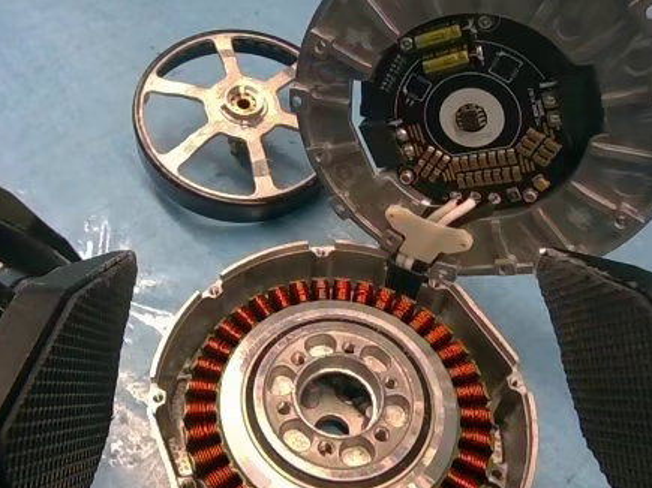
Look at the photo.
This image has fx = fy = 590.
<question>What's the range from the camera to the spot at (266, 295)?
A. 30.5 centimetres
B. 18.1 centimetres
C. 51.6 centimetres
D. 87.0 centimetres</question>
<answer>B.</answer>
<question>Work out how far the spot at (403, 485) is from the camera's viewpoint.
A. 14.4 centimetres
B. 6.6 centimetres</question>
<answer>A.</answer>
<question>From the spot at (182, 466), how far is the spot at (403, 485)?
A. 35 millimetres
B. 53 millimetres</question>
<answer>B.</answer>
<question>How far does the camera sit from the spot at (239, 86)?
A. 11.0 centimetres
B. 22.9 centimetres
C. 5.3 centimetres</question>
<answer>B.</answer>
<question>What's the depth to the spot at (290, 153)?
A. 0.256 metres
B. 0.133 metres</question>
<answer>A.</answer>
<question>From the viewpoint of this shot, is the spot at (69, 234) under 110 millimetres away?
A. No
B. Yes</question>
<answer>A.</answer>
